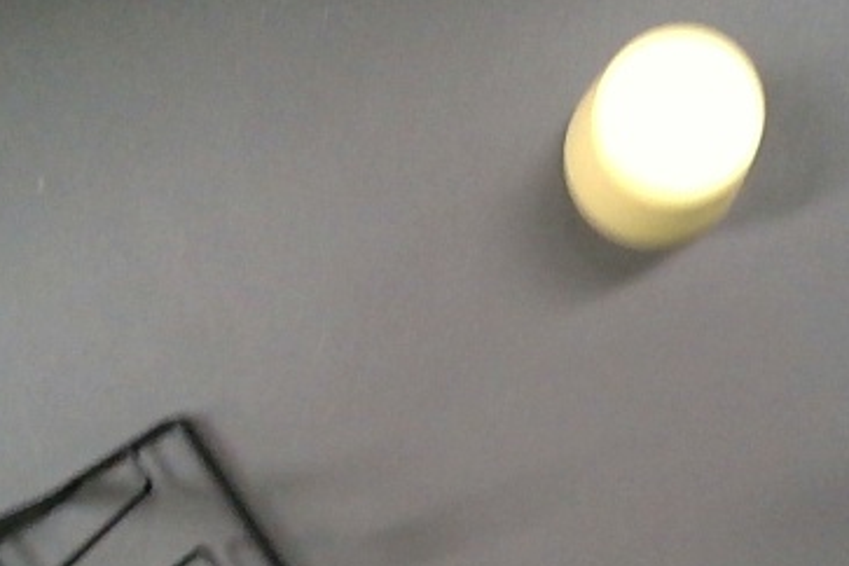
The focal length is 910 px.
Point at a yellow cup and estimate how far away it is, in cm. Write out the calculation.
Position in the image: (665, 134)
Opposite edges: (593, 87), (741, 186)
Apparent size = √((741 - 593)² + (186 - 87)²) = 178 px
Real size ≈ 5.9 cm
Depth = focal length · real size / apparent size = 910 · 5.9 / 178 = 30.2 cm
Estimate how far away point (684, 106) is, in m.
0.30
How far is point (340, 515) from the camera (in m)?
0.39
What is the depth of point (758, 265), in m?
0.38
